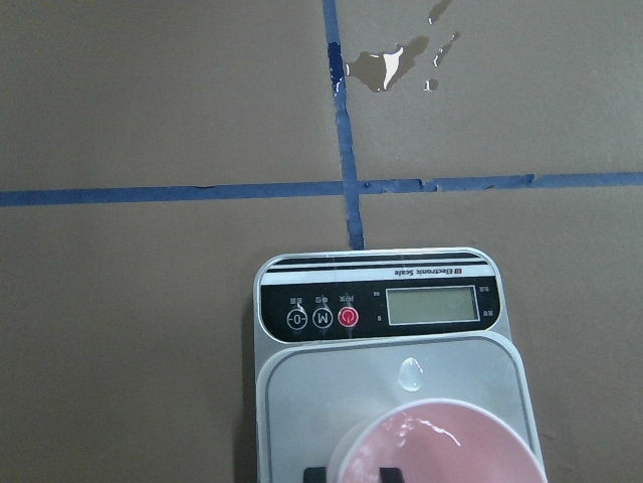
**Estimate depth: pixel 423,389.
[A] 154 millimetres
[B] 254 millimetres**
B

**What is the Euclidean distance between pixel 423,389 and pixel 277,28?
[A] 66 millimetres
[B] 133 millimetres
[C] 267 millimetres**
C

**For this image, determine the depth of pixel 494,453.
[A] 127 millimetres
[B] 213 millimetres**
B

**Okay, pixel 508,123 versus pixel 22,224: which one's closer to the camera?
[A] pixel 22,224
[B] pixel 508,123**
A

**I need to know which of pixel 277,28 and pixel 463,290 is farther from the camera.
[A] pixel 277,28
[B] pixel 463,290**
A

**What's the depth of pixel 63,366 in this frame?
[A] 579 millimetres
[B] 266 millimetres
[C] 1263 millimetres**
B

